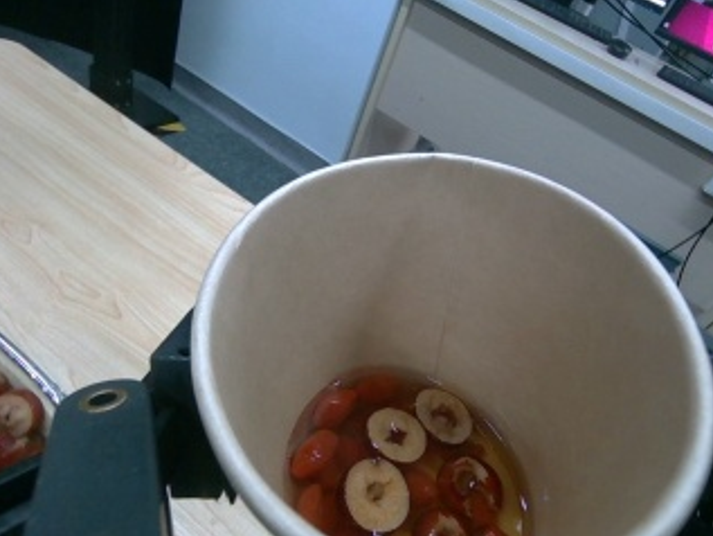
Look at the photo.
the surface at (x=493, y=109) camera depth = 133 cm.
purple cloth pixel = Not in view.
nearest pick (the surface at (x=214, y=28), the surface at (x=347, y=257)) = The surface at (x=347, y=257).
